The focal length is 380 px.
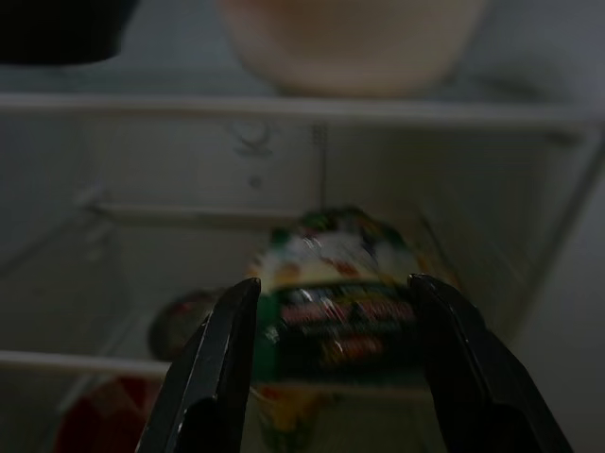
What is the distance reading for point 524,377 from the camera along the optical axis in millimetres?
69

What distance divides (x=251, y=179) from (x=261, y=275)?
0.555 feet

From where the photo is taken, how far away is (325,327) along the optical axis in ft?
0.809

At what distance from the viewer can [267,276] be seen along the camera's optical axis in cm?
28.8

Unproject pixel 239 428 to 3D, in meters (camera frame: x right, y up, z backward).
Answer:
(-0.013, -0.045, -0.080)

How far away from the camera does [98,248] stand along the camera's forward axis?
1.492 ft

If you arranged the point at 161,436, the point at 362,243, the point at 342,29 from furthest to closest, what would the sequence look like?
the point at 362,243 > the point at 342,29 > the point at 161,436

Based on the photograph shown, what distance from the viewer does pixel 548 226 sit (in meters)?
0.191

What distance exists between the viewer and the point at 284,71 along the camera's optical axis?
17.1 centimetres

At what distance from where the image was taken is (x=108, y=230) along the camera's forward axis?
468 mm

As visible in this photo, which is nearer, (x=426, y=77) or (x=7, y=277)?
(x=426, y=77)

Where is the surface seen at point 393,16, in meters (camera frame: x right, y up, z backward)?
(0.035, 0.079, -0.147)

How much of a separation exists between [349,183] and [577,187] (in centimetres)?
26.7

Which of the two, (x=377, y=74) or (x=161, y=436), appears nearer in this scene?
(x=161, y=436)

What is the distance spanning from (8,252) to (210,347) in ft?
1.175

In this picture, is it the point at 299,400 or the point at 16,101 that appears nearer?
the point at 16,101

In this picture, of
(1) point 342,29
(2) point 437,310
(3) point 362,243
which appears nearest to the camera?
(2) point 437,310

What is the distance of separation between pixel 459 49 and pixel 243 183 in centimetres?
30.3

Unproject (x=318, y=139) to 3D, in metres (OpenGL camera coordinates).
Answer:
(0.017, 0.086, -0.408)

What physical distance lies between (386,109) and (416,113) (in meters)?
0.012

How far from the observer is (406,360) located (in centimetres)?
22.4

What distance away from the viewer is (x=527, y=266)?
0.209m

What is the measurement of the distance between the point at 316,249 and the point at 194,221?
218mm
